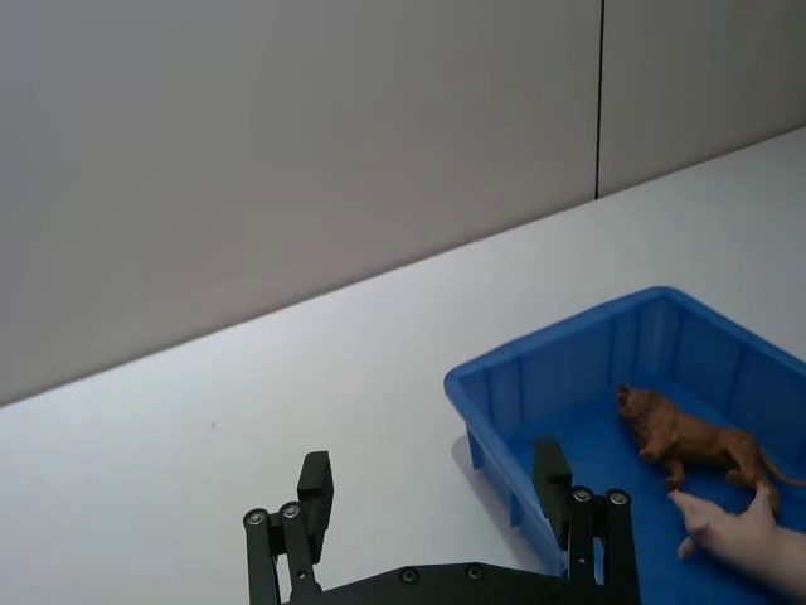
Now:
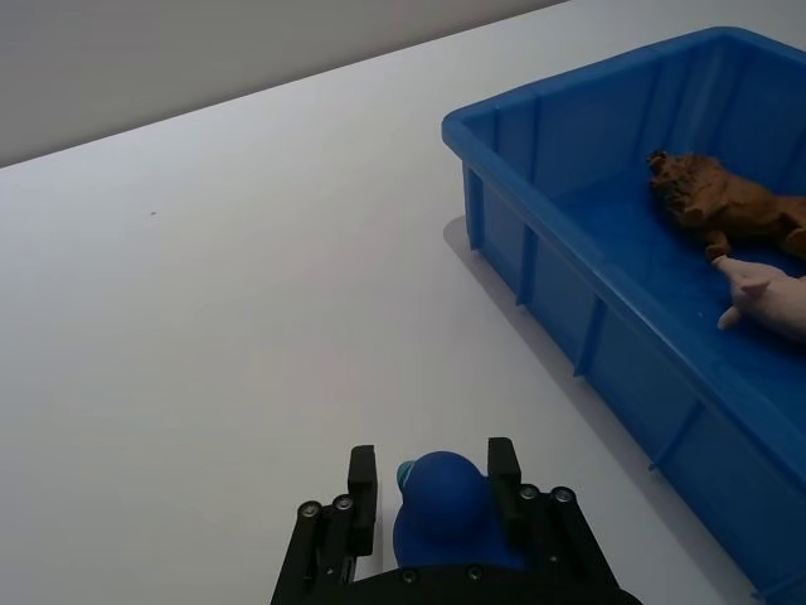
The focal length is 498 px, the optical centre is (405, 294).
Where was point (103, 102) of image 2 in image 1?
[178, 321]
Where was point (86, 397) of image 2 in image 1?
out of view
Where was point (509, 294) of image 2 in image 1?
[505, 514]
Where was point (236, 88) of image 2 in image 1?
[283, 302]
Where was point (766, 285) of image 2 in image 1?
[707, 526]
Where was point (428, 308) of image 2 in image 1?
[437, 526]
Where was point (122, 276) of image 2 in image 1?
[189, 491]
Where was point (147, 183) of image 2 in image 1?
[211, 398]
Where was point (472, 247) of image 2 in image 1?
[475, 467]
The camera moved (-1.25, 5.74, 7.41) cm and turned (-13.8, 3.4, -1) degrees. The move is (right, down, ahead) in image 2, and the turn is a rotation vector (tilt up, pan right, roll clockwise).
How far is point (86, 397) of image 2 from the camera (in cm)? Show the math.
Match in image 1: out of view, so can't triangulate
Estimated depth ≈ 22.3 cm
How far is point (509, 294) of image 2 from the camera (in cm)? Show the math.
Match in image 1: (505, 514)
Lens distortion: small
With the camera's turn undone = (505, 514) rotated by (13.8, -3.4, 1) degrees = (466, 382)
Disparity in y = 382 - 294 = 88 px
Pixels from centre = 382 - 294 = 88 px
Depth = (focal length · move down - pixels from centre · move ahead) / disparity = (498 · 5.74 - 88 · 7.41) / 88 = (2858.52 - 652.08) / 88 = 2206.44 / 88 = 25.1 cm
